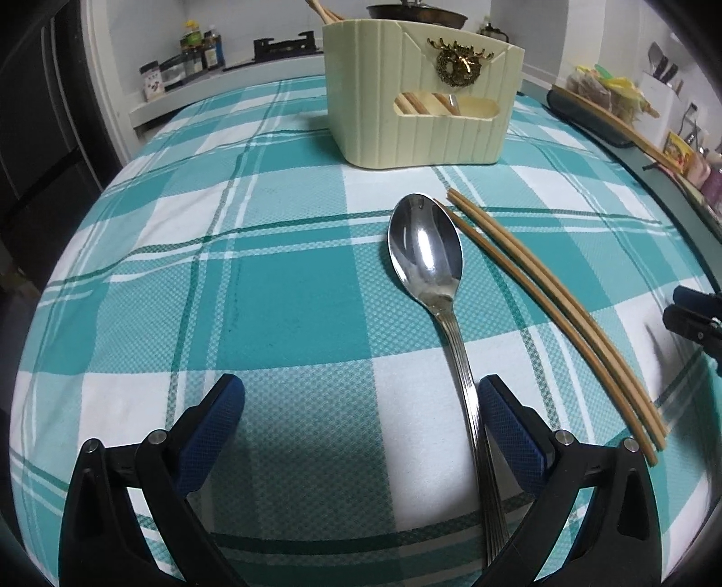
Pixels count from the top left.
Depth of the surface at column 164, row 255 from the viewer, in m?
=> around 0.158 m
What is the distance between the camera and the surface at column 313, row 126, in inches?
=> around 10.7 in
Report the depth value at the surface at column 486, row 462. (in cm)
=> around 8.9 cm
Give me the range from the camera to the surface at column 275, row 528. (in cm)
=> around 7.6 cm
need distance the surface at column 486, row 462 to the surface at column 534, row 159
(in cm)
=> around 31.5 cm
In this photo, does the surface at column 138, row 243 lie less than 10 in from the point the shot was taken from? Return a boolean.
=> true
